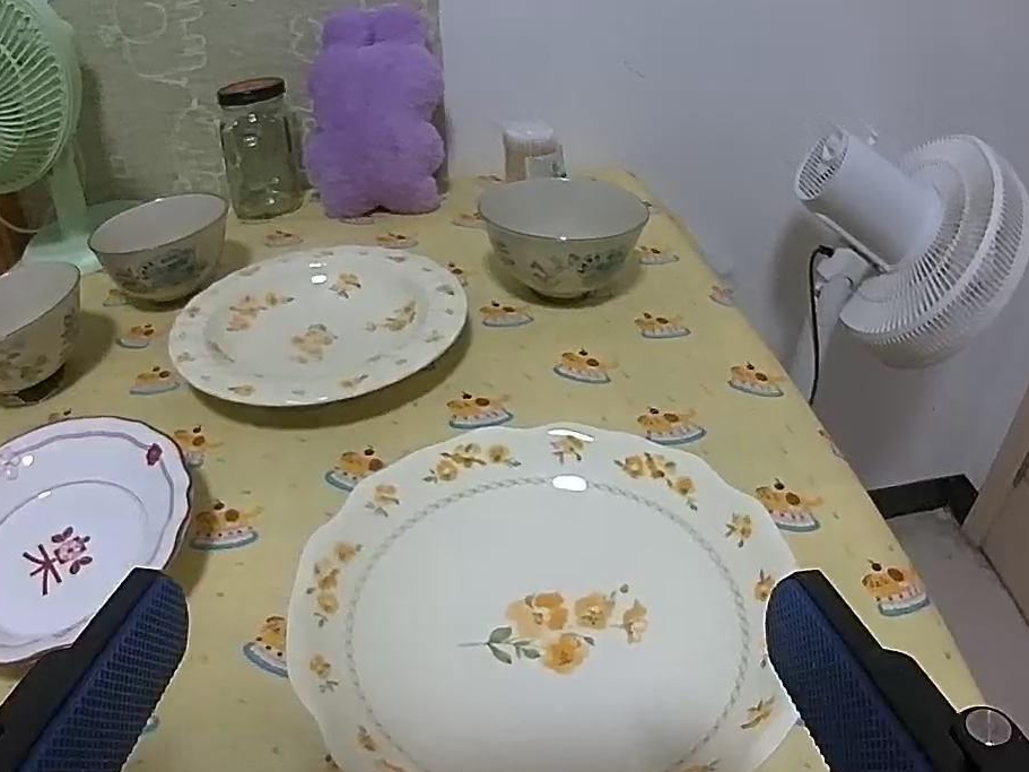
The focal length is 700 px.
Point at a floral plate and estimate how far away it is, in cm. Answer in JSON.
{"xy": [320, 323], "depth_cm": 50.3}
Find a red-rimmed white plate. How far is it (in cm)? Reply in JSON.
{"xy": [49, 540], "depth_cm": 32.7}
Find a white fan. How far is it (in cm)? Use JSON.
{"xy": [922, 245], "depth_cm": 63.3}
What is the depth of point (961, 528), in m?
1.187
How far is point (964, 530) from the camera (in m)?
1.182
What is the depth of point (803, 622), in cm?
9.3
